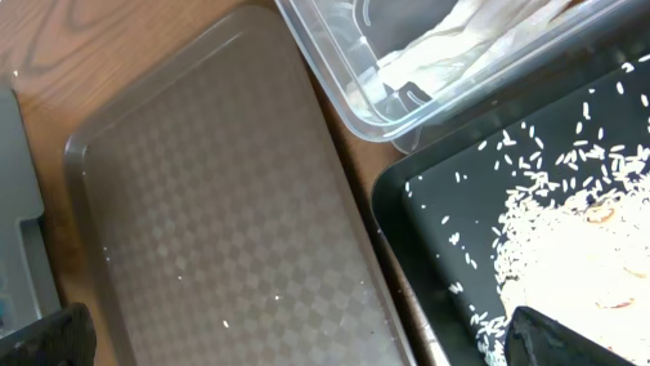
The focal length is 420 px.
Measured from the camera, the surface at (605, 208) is 9.4 in away.
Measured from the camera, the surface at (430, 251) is 11.1 in away.
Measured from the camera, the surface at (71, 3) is 16.7 in away.
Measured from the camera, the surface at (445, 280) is 11.0 in away.
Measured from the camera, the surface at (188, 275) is 14.5 in away.
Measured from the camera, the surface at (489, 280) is 10.5 in away.
